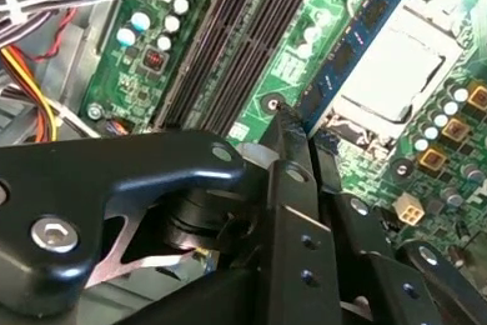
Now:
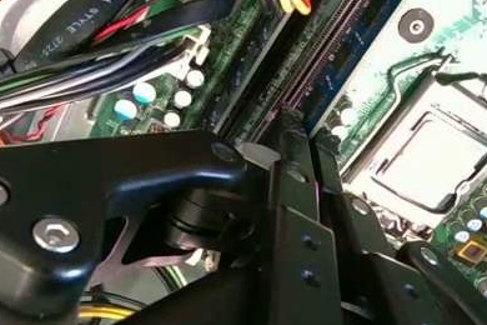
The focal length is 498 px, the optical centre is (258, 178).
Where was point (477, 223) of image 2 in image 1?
[433, 131]
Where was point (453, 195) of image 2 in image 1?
[410, 106]
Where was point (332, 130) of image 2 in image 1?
[300, 51]
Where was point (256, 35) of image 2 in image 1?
out of view
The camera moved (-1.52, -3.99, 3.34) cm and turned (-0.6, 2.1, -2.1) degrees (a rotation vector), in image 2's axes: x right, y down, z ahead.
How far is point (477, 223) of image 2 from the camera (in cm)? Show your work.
Match in image 1: (433, 131)
Lens distortion: small
Without the rotation = (433, 131) rotated by (0.6, -2.1, 2.1) degrees = (415, 132)
Parallax in y = 132 - 223 = -91 px
Pixels from centre = 132 - 178 = -46 px
Depth = (focal length * move down - pixels from centre * move ahead) / parallax = (498 * (-3.99) - (-46) * 3.34) / (-91) = (-1987.02 - (-153.64)) / (-91) = -1833.38 / (-91) = 20.1 cm
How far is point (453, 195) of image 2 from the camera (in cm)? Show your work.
Match in image 1: (410, 106)
Lens distortion: small
Without the rotation = (410, 106) rotated by (0.6, -2.1, 2.1) degrees = (393, 107)
Parallax in y = 107 - 195 = -88 px
Pixels from centre = 107 - 178 = -71 px
Depth = (focal length * move down - pixels from centre * move ahead) / parallax = (498 * (-3.99) - (-71) * 3.34) / (-88) = (-1987.02 - (-237.14)) / (-88) = -1749.88 / (-88) = 19.9 cm
